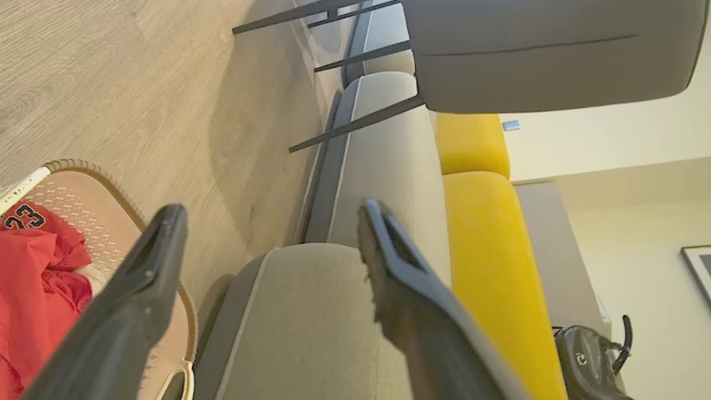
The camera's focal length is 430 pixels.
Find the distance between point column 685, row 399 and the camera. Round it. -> 213 centimeters
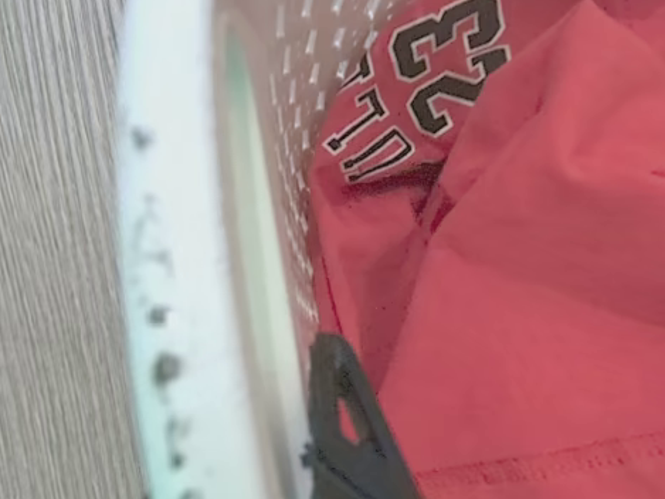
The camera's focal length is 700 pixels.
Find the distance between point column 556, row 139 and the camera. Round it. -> 13 centimeters
